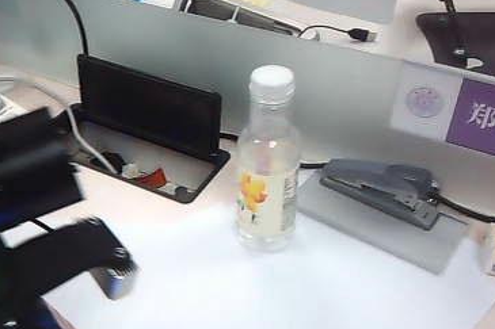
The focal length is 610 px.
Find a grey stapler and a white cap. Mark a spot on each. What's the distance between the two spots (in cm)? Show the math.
Grey stapler: at (381, 183), depth ≈ 71.3 cm
White cap: at (271, 84), depth ≈ 57.1 cm
Offset in the image plane ≈ 17.5 cm
Depth offset = 71.3 - 57.1 = 14.2 cm
Total distance = sqrt(offset in the image plane^2 + depth offset^2) = sqrt(17.5^2 + 14.2^2) = 22.5 cm
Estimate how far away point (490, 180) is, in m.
0.684
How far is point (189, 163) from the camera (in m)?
0.820
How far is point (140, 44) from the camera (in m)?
0.836
